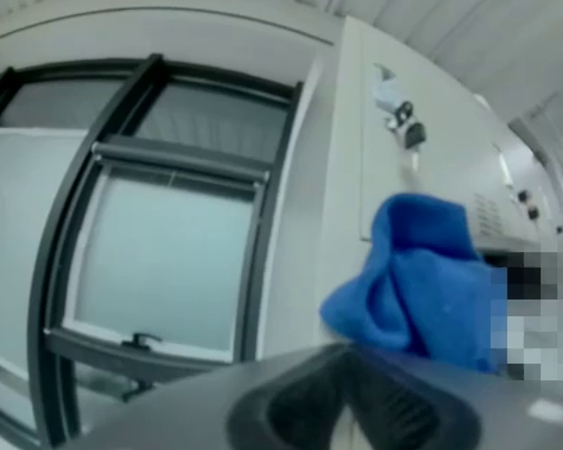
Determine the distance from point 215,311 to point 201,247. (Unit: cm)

25.7cm

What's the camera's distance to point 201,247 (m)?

0.866m

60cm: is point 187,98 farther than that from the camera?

yes

